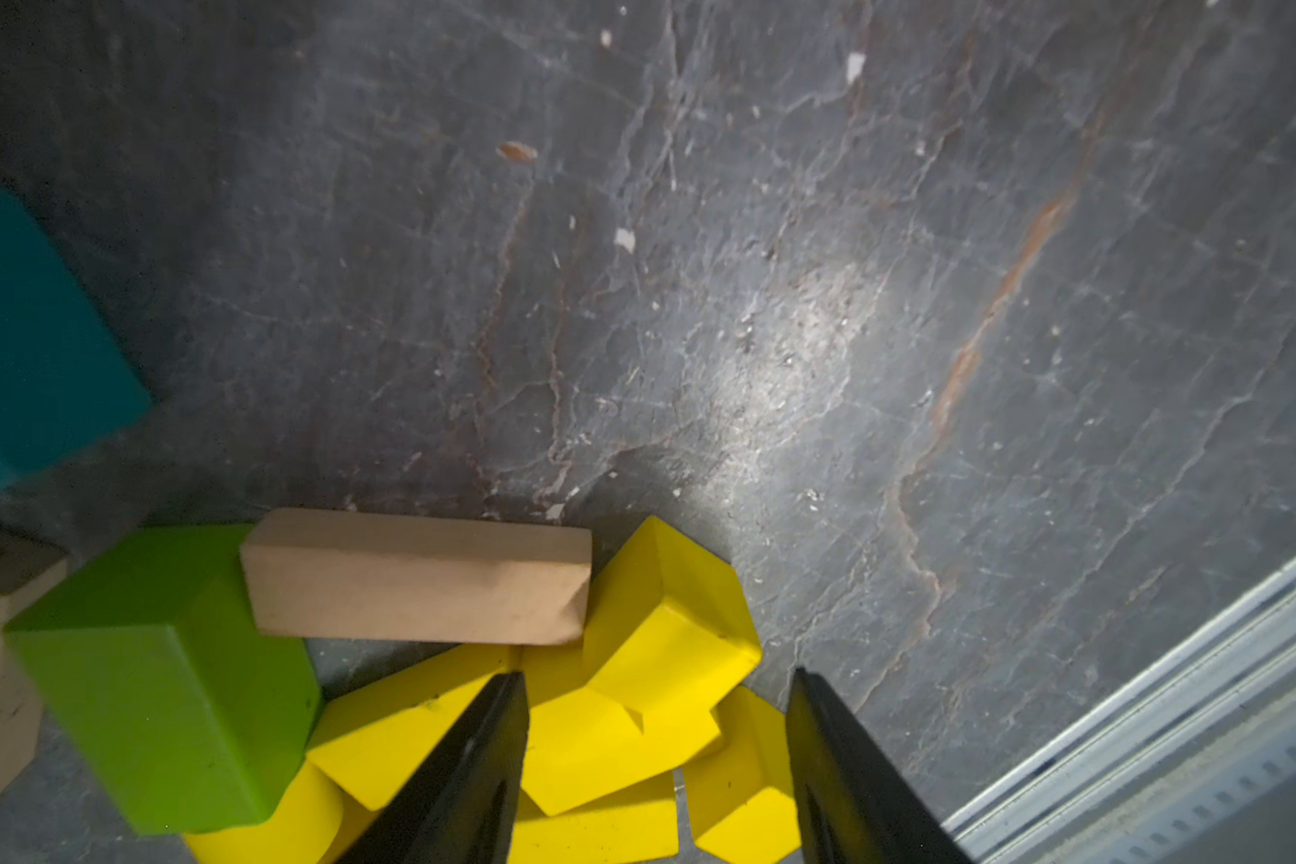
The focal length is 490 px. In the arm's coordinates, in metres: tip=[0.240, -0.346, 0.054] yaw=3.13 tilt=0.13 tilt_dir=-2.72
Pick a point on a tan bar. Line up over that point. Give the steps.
Tan bar: at (416, 575)
Where the gripper would land: (645, 641)
Offset right in the image ≈ -0.049 m
Offset up in the image ≈ 0.013 m
Image right, in the arm's axes = (cos(yaw), sin(yaw)) = (cos(3.13), sin(3.13)) = (-1.000, 0.012)
Image up, in the arm's axes = (-sin(yaw), cos(yaw)) = (-0.012, -1.000)
Move = offset right × image right + offset up × image up = -0.049 × (-1.000, 0.012) + 0.013 × (-0.012, -1.000) = (0.049, -0.014) m
Goal = tip + move = (0.240, -0.346) + (0.049, -0.014) = (0.289, -0.360) m
Length of the move = √(0.049² + (-0.014)²) = 0.051 m
Lined up before the move (within 0.02 m)? 0.051 ≥ 0.02, so no
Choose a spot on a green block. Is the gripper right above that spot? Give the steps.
Green block: at (166, 676)
Where the gripper would land: (645, 641)
Offset right in the image ≈ -0.092 m
Offset up in the image ≈ 0.006 m, after correcting for the viewing angle (in raw pixels, the point is below the landing spot)
Image right, in the arm's axes = (cos(yaw), sin(yaw)) = (cos(3.13), sin(3.13)) = (-1.000, 0.012)
Image up, in the arm's axes = (-sin(yaw), cos(yaw)) = (-0.012, -1.000)
Move = offset right × image right + offset up × image up = -0.092 × (-1.000, 0.012) + 0.006 × (-0.012, -1.000) = (0.092, -0.007) m
Goal = tip + move = (0.240, -0.346) + (0.092, -0.007) = (0.332, -0.353) m
Length of the move = √(0.092² + (-0.007)²) = 0.092 m
Lined up (within 0.02 m)? 0.092 ≥ 0.02, so no
